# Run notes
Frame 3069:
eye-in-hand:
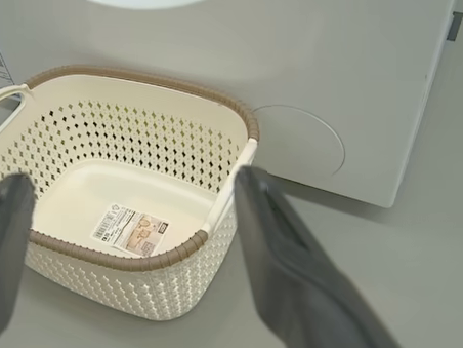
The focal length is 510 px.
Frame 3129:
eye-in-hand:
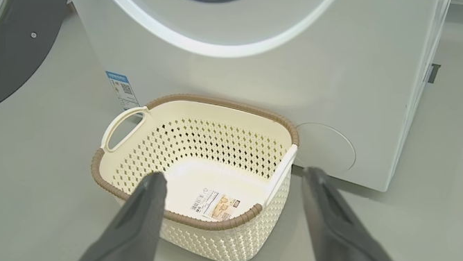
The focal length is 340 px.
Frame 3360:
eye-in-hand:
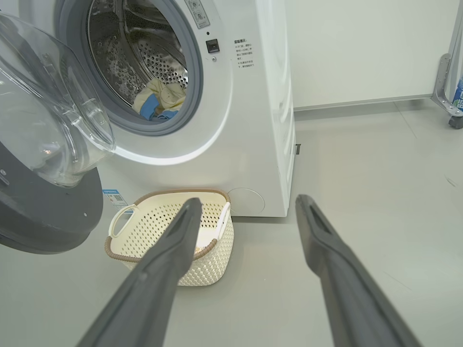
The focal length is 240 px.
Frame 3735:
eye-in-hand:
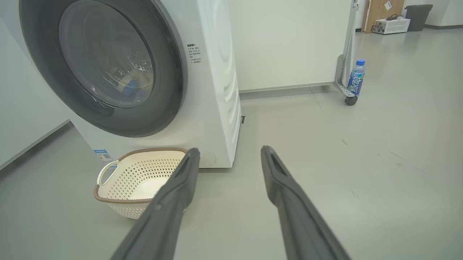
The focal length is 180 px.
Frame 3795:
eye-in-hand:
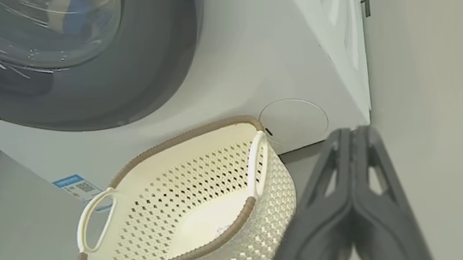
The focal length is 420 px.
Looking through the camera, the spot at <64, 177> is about 0.900 m away.
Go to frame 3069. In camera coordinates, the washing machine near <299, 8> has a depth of 0.450 m.
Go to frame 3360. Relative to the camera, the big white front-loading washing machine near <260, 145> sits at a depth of 0.551 m.
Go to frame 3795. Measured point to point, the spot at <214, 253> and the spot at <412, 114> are 0.393 m apart.
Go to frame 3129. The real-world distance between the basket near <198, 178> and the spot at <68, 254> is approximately 0.271 m.
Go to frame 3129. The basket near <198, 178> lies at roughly 0.681 m from the camera.
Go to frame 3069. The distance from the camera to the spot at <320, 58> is 0.482 m.
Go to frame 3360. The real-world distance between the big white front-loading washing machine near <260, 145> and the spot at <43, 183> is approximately 0.393 m.
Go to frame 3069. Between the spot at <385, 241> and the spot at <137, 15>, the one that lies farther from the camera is the spot at <385, 241>.
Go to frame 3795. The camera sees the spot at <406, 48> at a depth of 0.810 m.
